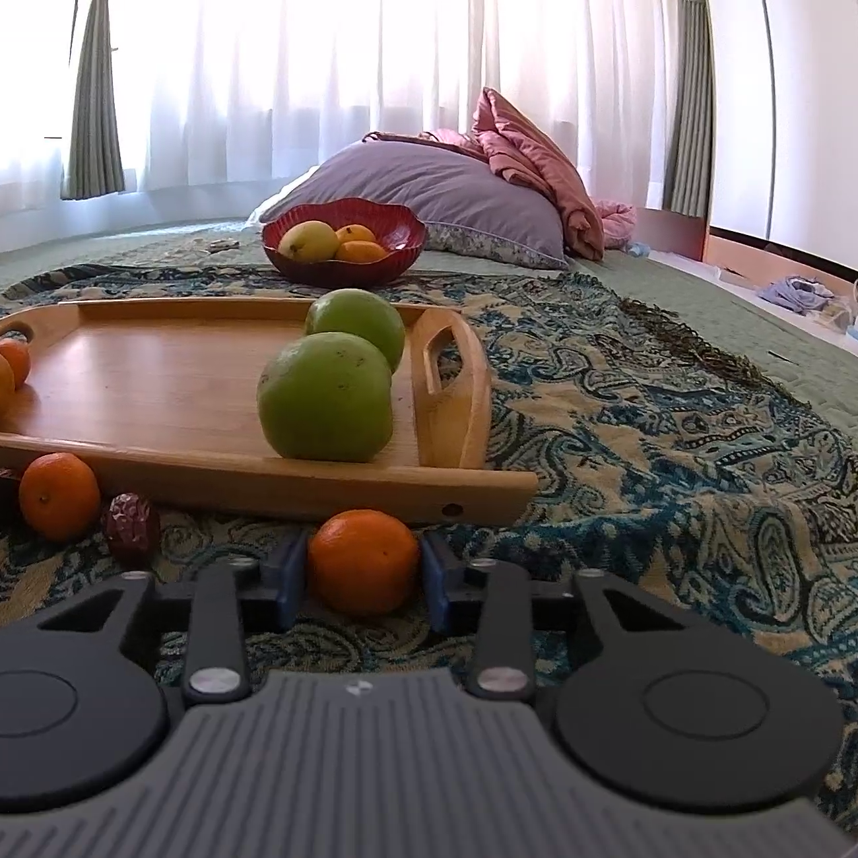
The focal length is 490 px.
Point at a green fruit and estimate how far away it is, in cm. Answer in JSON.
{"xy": [325, 406], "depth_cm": 18.1}
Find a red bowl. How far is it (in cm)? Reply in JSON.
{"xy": [398, 230], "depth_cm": 64.5}
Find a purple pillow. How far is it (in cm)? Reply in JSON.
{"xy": [471, 212], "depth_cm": 88.4}
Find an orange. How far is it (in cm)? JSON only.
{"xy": [365, 552], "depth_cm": 13.0}
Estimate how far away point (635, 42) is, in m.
1.165
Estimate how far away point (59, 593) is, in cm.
14.2
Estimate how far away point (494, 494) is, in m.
0.176
